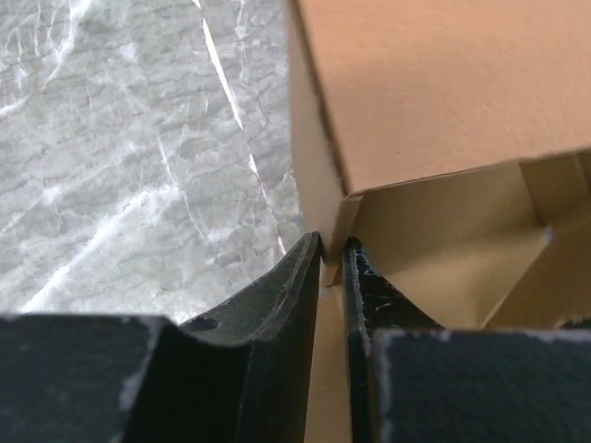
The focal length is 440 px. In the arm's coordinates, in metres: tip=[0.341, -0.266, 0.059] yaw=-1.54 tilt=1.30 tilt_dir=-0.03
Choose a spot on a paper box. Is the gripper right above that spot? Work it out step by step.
Paper box: pixel (475, 55)
Going straight down, the gripper lands at: (331, 246)
Gap right in the picture ~ 0.021 m
Gap up in the picture ~ 0.027 m
Picture right, in the arm's axes = (cos(yaw), sin(yaw)) = (cos(-1.54), sin(-1.54)) = (0.031, -1.000)
Picture up, in the arm's axes = (-sin(yaw), cos(yaw)) = (1.000, 0.031)
Move = gap right * picture right + gap up * picture up = 0.021 * (0.031, -1.000) + 0.027 * (1.000, 0.031) = (0.028, -0.020) m
Goal = tip + move = (0.341, -0.266) + (0.028, -0.020) = (0.369, -0.286) m
Distance to move = sqrt(0.028**2 + (-0.020)**2) = 0.034 m
Lined up (within 0.02 m)? 0.034 >= 0.02, so no
